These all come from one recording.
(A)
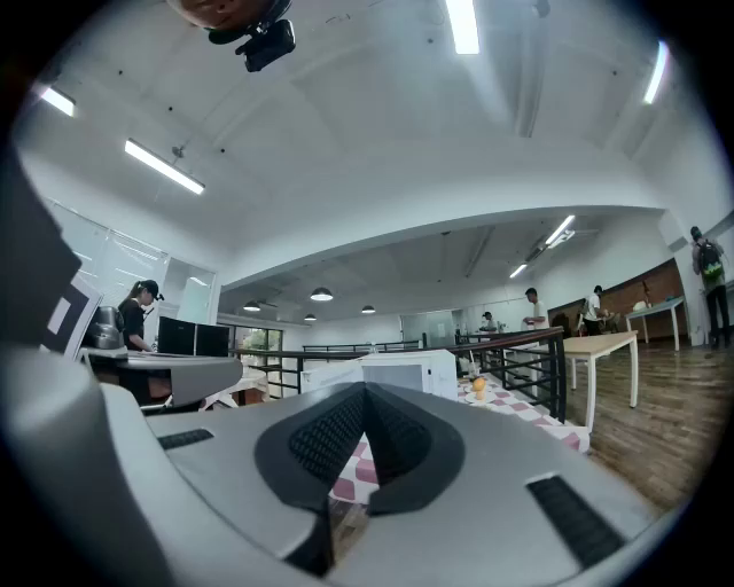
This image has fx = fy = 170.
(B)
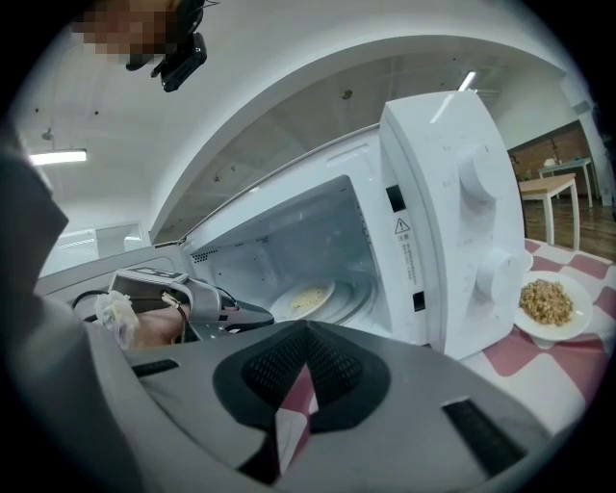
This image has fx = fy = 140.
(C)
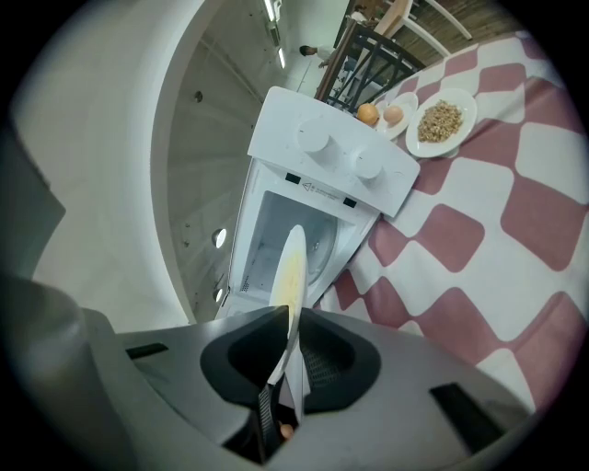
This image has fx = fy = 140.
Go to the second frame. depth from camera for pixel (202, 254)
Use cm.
24
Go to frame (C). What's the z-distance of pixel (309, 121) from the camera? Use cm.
12
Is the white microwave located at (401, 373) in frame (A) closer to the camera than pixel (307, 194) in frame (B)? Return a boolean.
False
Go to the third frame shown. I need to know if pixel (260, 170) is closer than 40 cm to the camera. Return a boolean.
True
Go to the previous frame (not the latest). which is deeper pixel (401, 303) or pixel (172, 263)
pixel (172, 263)
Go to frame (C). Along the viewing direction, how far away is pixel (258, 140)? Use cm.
14
